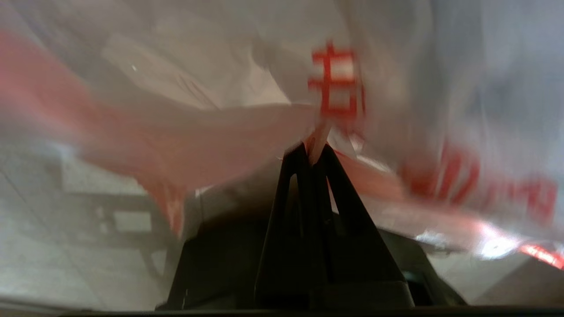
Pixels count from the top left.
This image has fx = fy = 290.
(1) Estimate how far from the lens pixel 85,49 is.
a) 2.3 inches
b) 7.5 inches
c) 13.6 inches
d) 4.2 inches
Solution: c)
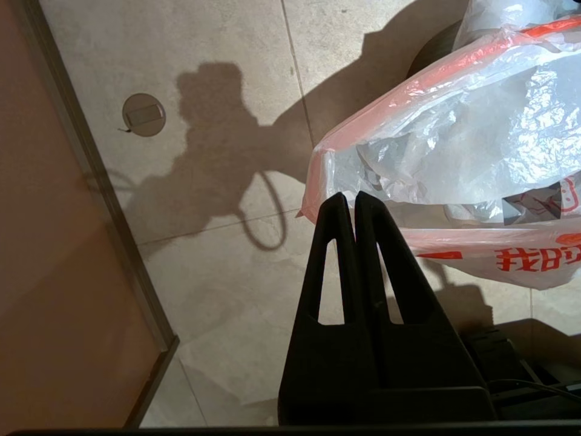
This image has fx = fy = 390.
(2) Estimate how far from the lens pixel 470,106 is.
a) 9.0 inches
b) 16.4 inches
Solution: a)
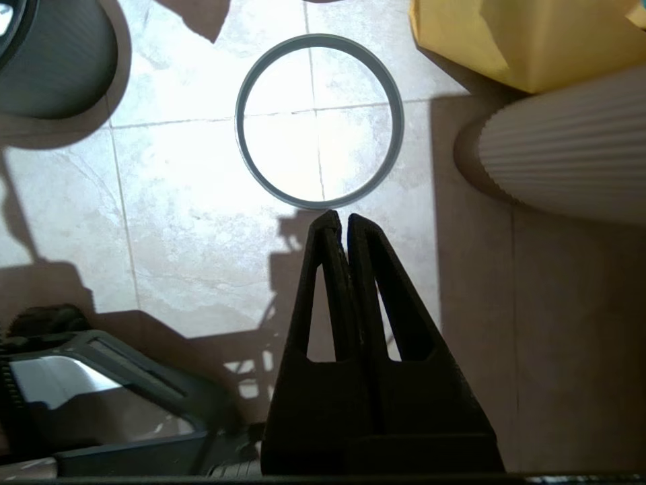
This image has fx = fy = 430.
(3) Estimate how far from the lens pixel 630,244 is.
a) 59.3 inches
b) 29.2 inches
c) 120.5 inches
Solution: b)
